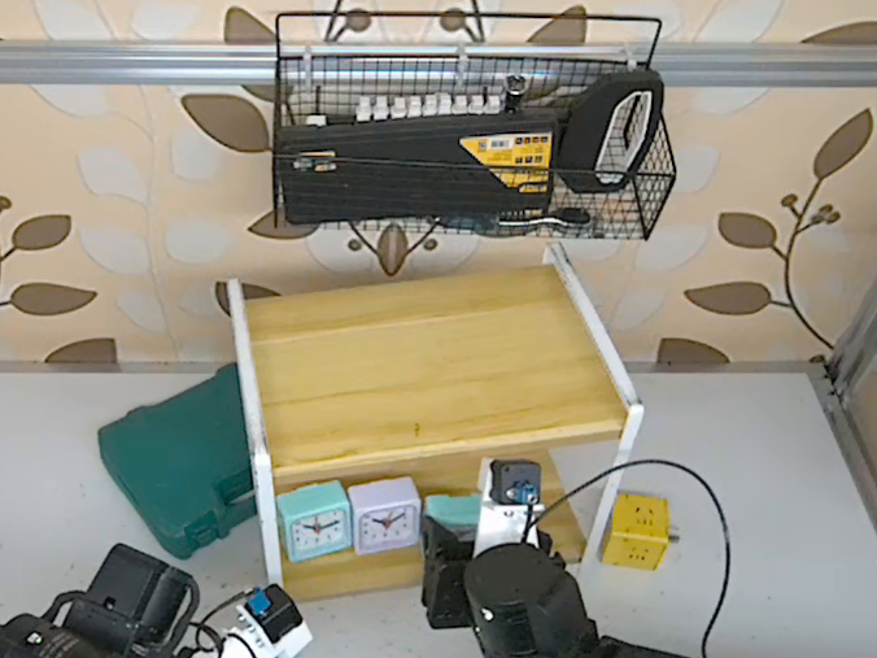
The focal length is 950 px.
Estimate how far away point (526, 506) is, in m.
0.672
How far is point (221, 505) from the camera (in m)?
1.033
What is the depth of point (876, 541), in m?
1.070
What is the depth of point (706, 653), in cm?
60.6
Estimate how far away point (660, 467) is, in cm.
67.0
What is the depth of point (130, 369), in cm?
127.5
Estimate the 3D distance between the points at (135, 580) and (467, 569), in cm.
22.0
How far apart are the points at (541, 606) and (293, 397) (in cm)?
26.4
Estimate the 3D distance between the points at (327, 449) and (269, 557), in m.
0.113
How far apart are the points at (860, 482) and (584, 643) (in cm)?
69.7
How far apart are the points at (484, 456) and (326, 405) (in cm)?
12.9
